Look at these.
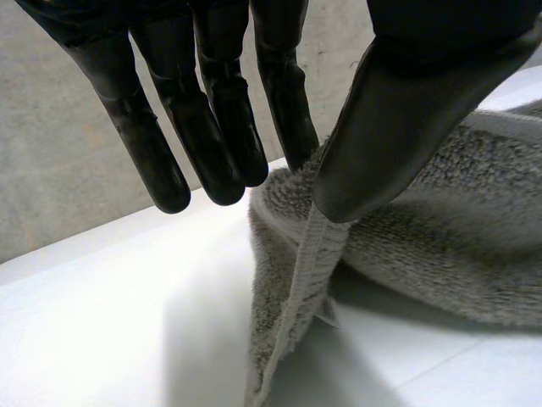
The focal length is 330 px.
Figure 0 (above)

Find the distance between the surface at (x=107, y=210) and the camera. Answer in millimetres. 604 mm
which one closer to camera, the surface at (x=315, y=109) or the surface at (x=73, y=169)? the surface at (x=73, y=169)
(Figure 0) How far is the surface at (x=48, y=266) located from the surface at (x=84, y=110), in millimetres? 260 mm
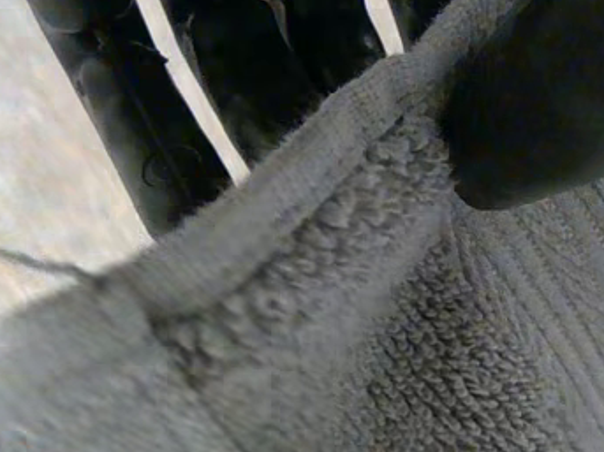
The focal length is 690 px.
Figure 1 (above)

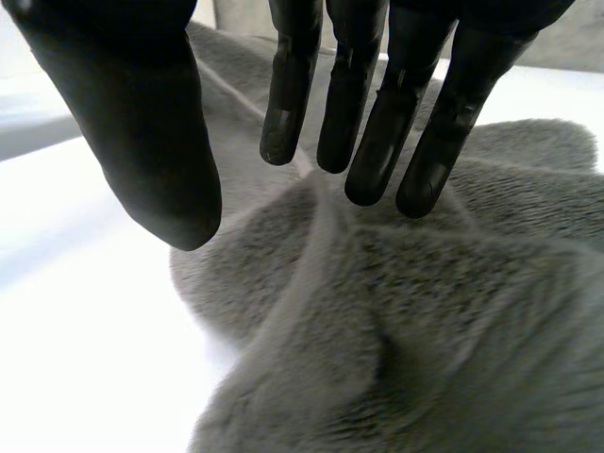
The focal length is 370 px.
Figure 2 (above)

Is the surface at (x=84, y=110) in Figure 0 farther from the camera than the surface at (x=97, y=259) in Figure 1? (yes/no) no
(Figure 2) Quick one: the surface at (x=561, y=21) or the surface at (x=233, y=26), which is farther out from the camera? the surface at (x=233, y=26)
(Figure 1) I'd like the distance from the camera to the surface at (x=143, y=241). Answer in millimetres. 659 mm
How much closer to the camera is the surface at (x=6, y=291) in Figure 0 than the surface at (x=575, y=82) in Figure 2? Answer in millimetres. 94 mm
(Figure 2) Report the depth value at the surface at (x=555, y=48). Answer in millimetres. 584 mm
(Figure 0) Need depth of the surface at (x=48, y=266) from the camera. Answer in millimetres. 477 mm
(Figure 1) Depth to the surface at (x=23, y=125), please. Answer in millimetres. 628 mm
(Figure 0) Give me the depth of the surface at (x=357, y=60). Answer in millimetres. 669 mm
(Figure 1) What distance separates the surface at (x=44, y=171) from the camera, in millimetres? 637 mm
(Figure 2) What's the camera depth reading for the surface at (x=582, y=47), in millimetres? 567 mm
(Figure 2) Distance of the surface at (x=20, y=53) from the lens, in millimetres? 501 mm
